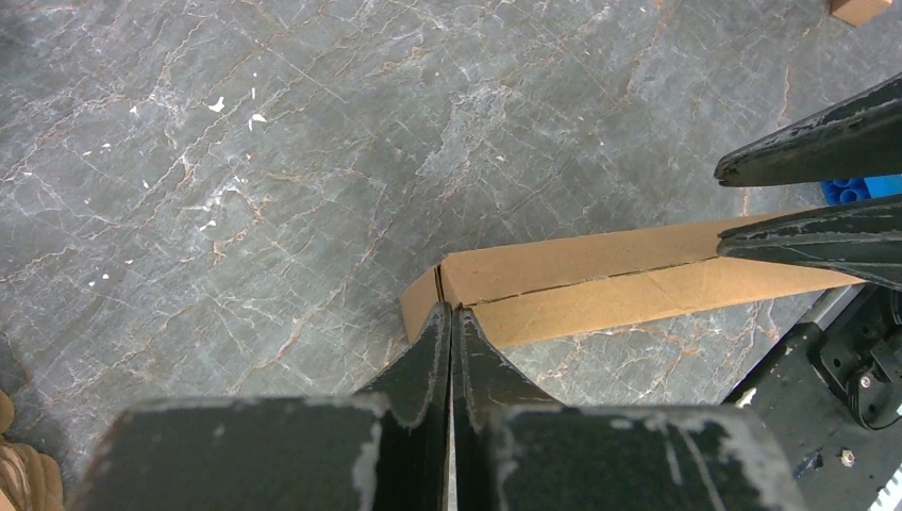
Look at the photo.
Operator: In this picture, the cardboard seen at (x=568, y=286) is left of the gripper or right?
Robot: Right, that's it.
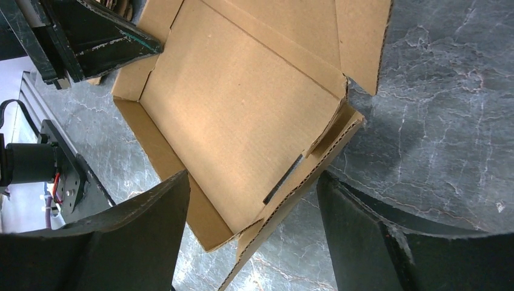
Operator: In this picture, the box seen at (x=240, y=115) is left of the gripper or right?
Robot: Left, that's it.
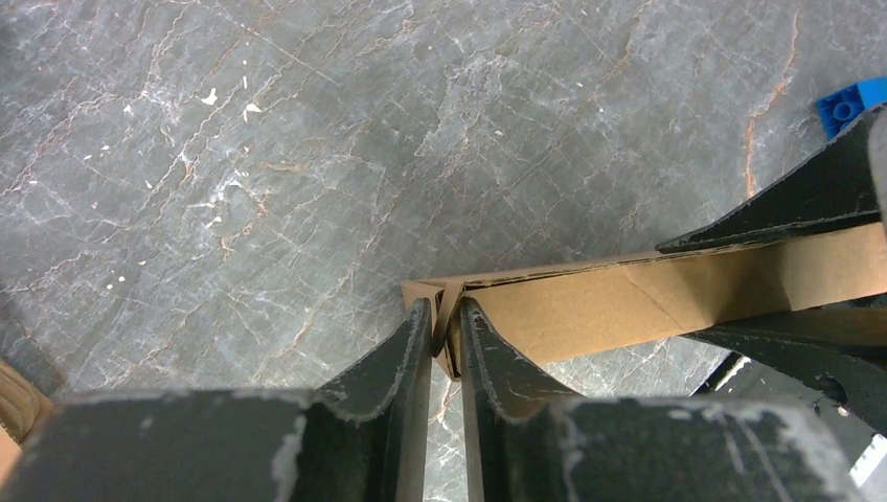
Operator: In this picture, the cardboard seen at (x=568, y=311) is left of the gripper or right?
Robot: Right, that's it.
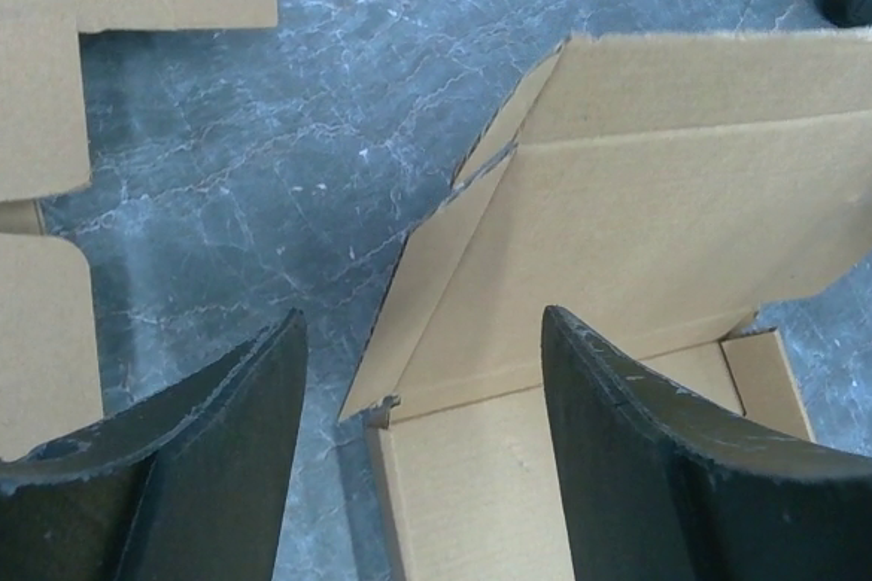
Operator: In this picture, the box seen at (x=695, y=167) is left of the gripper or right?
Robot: Right, that's it.
